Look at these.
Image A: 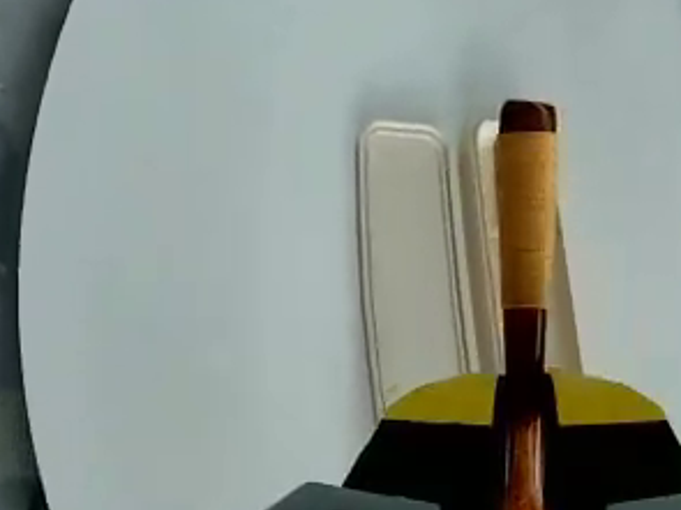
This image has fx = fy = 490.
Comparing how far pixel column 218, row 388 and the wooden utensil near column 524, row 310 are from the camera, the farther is pixel column 218, row 388.
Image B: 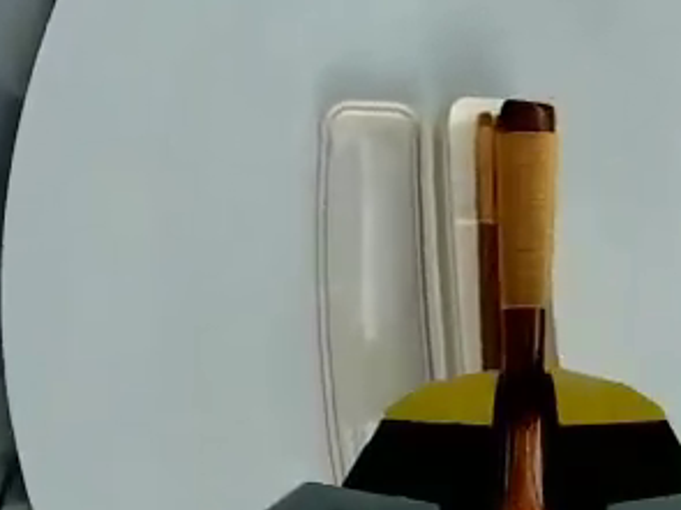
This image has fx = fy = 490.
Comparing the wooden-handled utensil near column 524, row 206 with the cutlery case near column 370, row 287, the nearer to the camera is the wooden-handled utensil.
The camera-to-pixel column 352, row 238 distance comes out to 255 mm.
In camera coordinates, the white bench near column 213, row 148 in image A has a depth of 269 mm.
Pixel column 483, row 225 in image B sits 251 mm from the camera.
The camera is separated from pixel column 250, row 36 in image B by 273 mm.
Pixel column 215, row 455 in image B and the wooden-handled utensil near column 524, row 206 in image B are 207 mm apart.
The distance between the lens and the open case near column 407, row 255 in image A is 273 mm.
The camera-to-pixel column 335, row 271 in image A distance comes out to 268 mm.
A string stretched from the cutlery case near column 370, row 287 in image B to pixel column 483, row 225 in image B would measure 68 mm.
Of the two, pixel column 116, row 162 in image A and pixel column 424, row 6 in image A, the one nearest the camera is pixel column 116, row 162 in image A.
